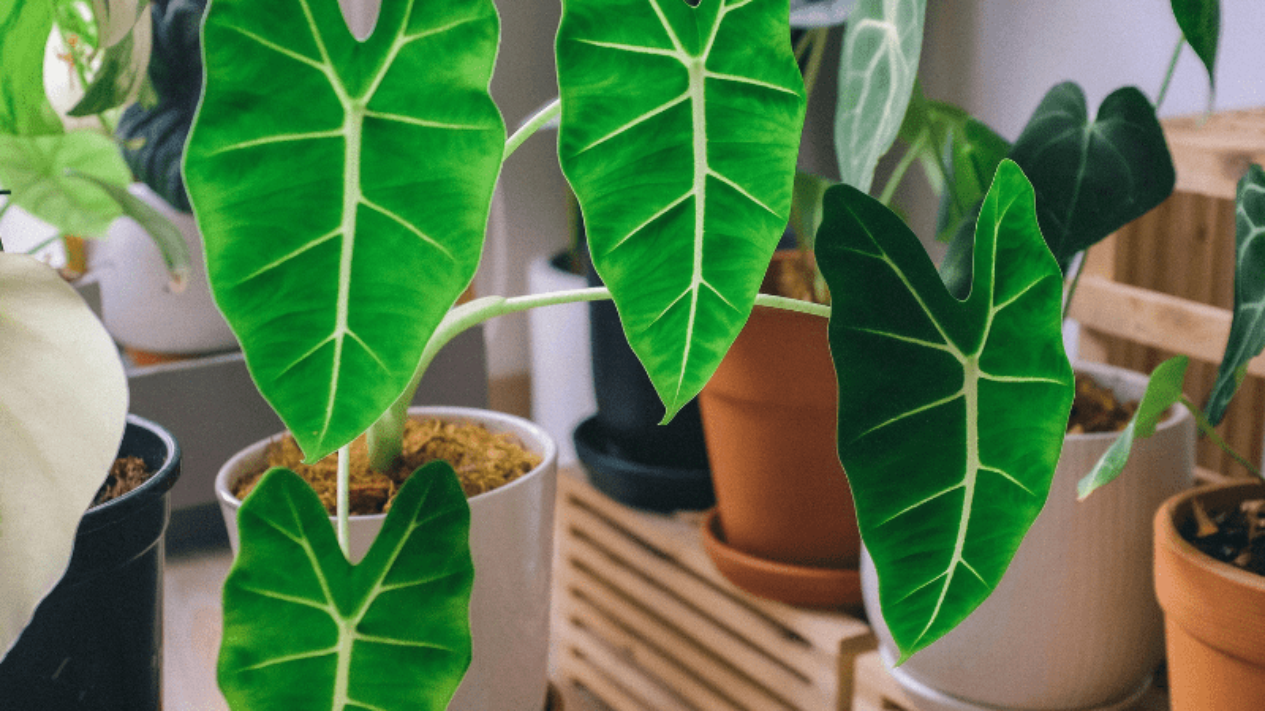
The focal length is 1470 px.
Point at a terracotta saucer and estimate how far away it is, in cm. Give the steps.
Position in the image: (780, 574)
Endpoints: (702, 545), (859, 602)
Size in pixels = sqrt((859 - 702)^2 + (602 - 545)^2) = 167 px
Physical size: about 11.0 cm
Depth = focal length * physical size / size in pixels = 1470 * 11.0 / 167 = 96.8 cm
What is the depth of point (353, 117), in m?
0.57
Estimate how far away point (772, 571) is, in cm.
97.0
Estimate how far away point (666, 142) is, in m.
0.60
